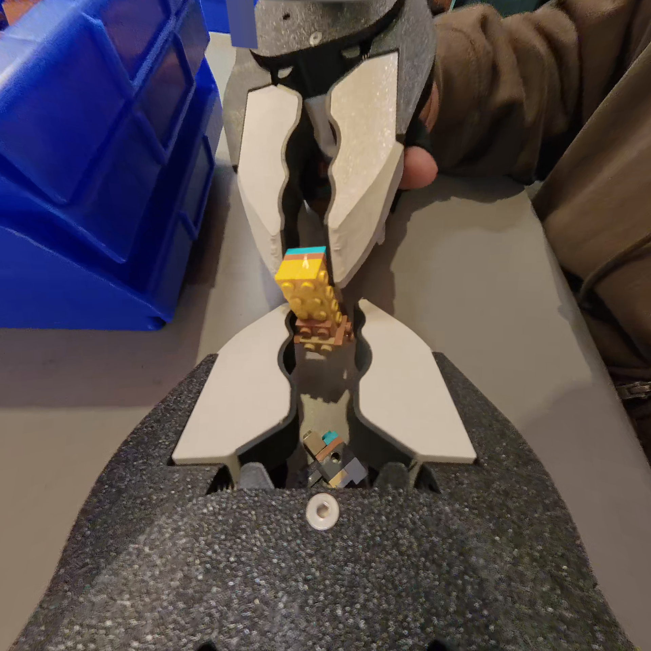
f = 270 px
Question: Calculate the distance from pixel (x=560, y=628) to the grey bench @ (x=458, y=299).
Answer: Roughly 195 mm.

Question: Would pixel (x=531, y=0) be more than 400 mm from the camera in this shot? Reply YES or NO.
Answer: YES.

Question: 300 mm: is the grey bench @ (x=458, y=299) farther than that from the camera? Reply YES or NO.
Answer: NO.

Question: Pixel (x=335, y=214) vs pixel (x=639, y=278), which is nearer the lens?
Answer: Pixel (x=335, y=214).

